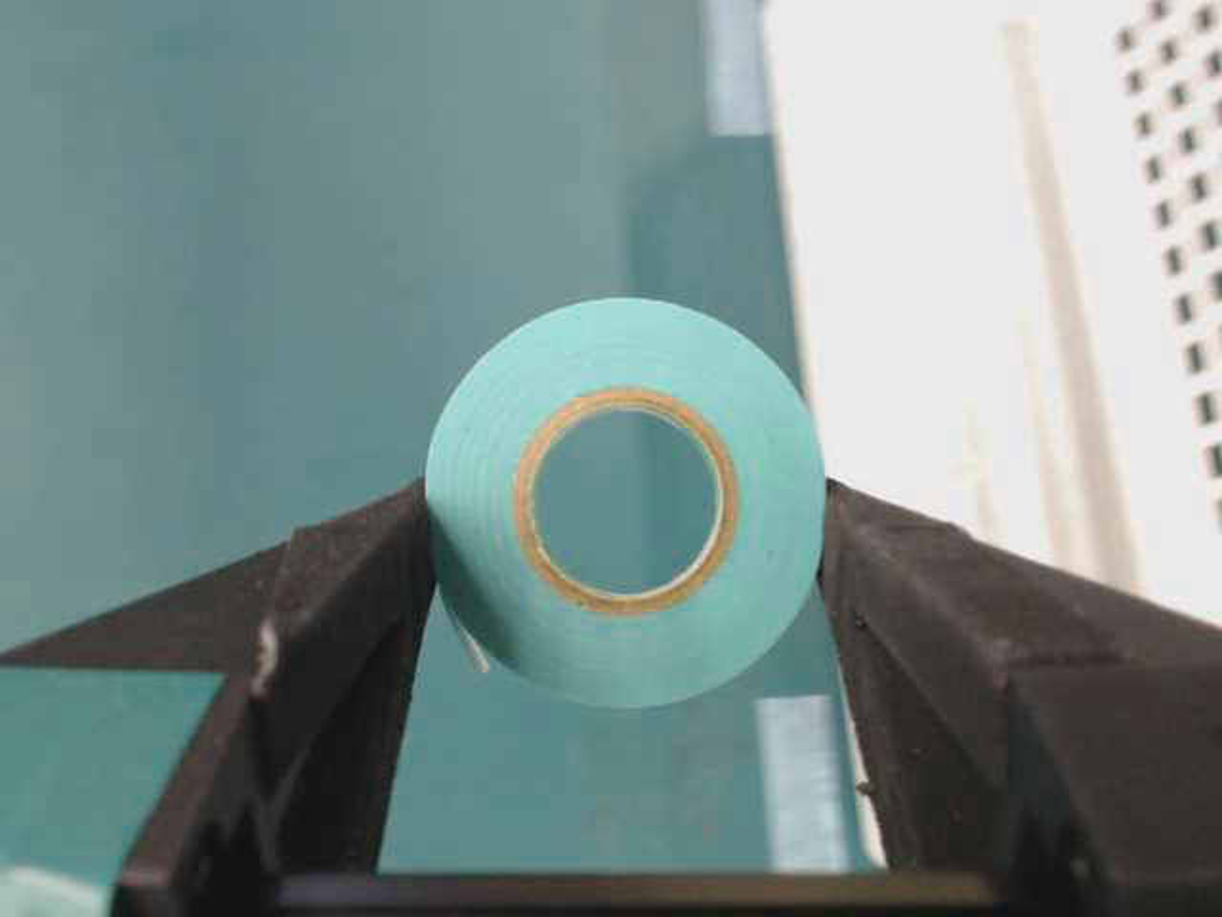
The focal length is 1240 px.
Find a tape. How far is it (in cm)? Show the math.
Location: (663, 644)
Edges: (625, 298), (625, 705)
Size in pixels = 705 - 298 = 407 px
Physical size: about 5.0 cm
Depth = focal length * physical size / size in pixels = 1240 * 5.0 / 407 = 15.2 cm
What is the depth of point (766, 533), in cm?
15.0
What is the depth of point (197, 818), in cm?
8.3
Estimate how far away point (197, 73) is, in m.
0.36
